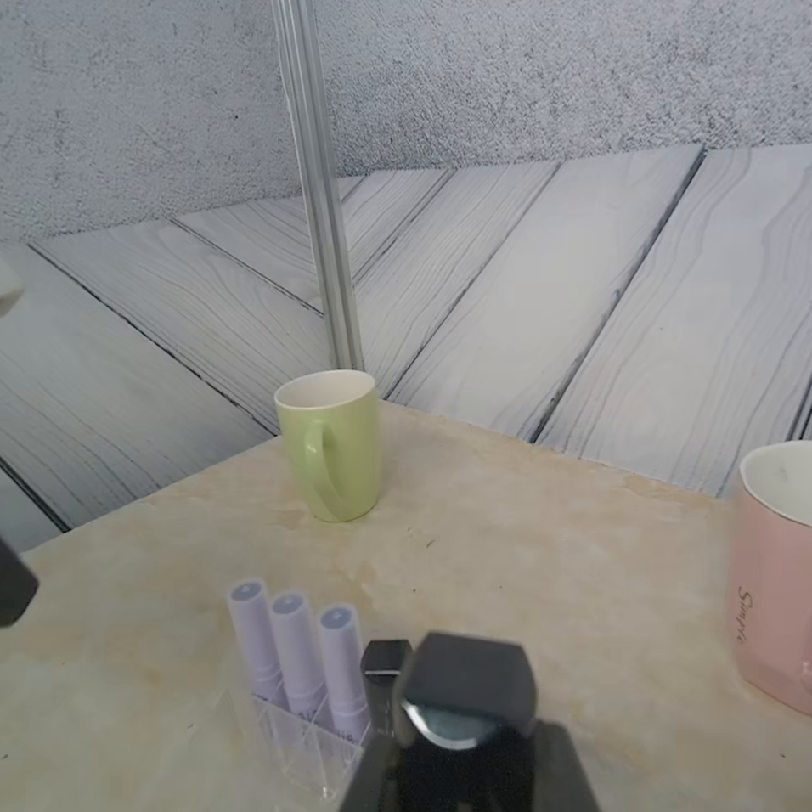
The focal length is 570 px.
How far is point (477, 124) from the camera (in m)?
0.531
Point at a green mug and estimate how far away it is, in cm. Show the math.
Pixel: (343, 484)
Endpoints: (322, 372), (347, 519)
Size in the image = sqrt((347 - 322)**2 + (519 - 372)**2) = 149 px
Real size ~ 11.5 cm
Depth = focal length * real size / size in the image = 570 * 11.5 / 149 = 44.0 cm
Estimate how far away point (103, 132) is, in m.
0.501
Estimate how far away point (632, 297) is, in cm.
47.9
